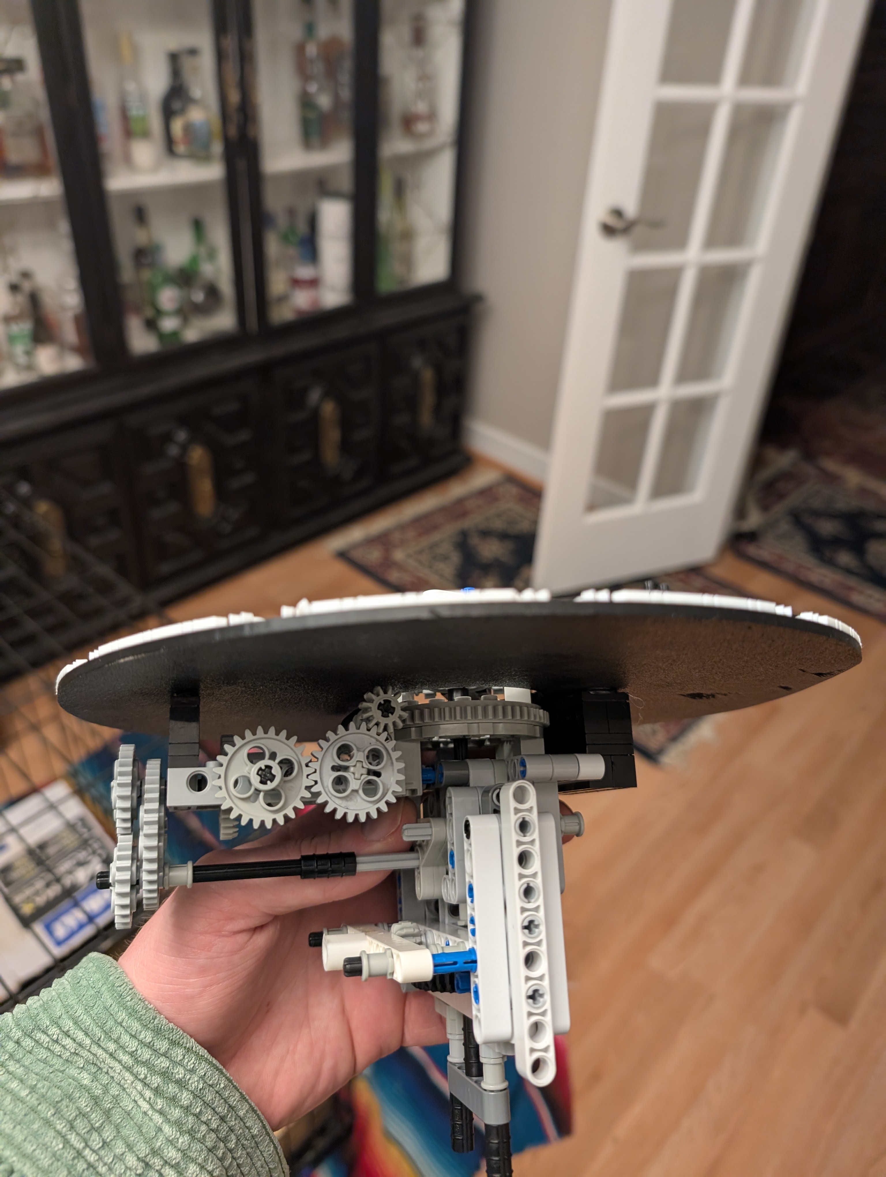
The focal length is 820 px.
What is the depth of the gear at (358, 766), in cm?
21.6
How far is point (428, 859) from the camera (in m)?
0.24
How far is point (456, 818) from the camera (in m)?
0.23
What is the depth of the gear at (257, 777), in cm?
21.0
